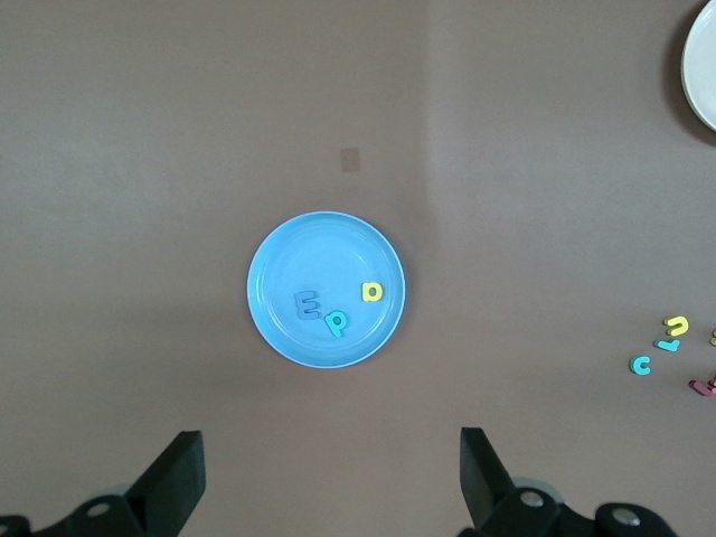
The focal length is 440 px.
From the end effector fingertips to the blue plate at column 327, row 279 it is 39.8 cm.
